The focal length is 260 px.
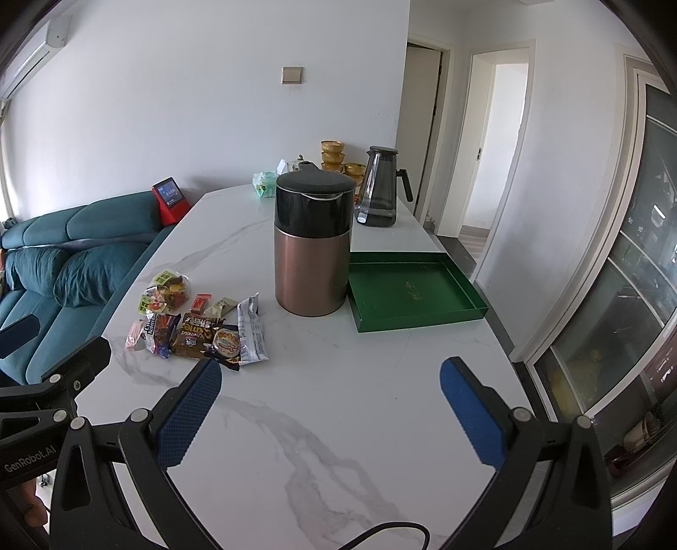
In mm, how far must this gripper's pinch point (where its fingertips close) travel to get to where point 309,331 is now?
325

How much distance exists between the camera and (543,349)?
1.15 meters

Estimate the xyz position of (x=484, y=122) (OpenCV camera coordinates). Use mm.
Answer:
(1432, -1498, 1760)

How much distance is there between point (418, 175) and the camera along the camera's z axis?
7.984 feet

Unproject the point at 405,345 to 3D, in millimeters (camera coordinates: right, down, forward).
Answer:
(132, 111, 437)

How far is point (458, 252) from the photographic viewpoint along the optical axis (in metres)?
2.31

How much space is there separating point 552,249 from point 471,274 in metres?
1.01

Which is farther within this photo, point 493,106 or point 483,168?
point 483,168

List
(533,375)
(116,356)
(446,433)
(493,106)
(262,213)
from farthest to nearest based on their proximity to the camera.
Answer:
(493,106), (533,375), (262,213), (116,356), (446,433)

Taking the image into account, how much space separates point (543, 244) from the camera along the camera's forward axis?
1.09 meters

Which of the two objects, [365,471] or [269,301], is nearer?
[365,471]

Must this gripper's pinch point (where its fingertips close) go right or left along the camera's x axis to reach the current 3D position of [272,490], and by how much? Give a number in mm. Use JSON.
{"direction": "left", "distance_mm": 73}

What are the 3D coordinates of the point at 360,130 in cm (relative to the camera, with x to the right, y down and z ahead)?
(12.9, -66.3, 98.7)

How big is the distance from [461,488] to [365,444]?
157mm

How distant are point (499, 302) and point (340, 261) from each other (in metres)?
1.59

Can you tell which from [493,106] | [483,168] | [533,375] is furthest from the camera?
[483,168]

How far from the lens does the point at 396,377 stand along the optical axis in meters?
0.39

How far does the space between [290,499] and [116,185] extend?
1618mm

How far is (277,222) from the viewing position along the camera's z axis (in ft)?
1.31

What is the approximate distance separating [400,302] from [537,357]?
1.38 m

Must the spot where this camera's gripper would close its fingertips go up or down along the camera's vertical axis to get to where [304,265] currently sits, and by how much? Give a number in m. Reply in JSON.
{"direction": "up", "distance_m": 0.064}

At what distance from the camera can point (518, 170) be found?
4.002 feet

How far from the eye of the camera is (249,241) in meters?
0.67

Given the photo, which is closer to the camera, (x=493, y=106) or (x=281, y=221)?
(x=281, y=221)

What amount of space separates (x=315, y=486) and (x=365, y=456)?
7.7cm

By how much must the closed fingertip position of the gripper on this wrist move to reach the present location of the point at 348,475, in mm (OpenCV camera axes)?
(20, 205, 132)

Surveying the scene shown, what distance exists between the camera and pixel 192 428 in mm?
77
